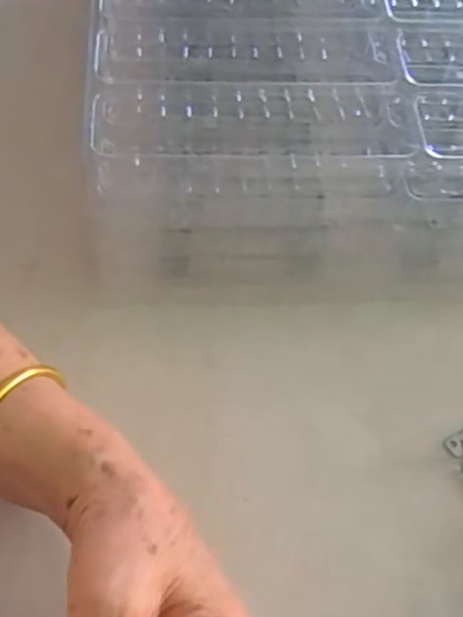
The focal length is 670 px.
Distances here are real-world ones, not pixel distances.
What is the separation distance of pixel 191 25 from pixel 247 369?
0.744 ft

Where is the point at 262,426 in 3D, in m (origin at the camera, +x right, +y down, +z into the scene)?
(0.018, 0.070, 0.389)

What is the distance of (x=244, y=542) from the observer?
1.170 ft

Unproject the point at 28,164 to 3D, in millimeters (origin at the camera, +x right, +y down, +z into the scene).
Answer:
(-162, -114, 535)

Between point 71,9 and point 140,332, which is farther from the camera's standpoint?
point 71,9

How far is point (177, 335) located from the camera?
416 millimetres

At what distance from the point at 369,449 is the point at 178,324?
0.14 m

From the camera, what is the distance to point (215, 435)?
0.39 m

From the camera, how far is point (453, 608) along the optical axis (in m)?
0.34

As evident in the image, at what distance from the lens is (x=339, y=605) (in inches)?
13.36

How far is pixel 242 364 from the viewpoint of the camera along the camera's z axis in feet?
1.34

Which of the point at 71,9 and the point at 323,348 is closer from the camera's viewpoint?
the point at 323,348

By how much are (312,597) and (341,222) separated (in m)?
0.20

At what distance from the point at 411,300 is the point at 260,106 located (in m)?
0.15

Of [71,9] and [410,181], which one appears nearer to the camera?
[410,181]

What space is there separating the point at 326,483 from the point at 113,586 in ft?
0.56

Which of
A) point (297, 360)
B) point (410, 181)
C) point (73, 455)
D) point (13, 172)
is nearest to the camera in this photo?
point (73, 455)

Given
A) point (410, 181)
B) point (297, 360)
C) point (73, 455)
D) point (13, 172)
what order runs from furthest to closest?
point (13, 172) > point (297, 360) > point (410, 181) > point (73, 455)

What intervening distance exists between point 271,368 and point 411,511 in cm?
11.4

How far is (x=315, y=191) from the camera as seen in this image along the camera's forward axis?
1.177 ft

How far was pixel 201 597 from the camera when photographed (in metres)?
0.24

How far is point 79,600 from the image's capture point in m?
0.23

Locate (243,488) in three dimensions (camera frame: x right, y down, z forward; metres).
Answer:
(0.007, 0.102, 0.371)
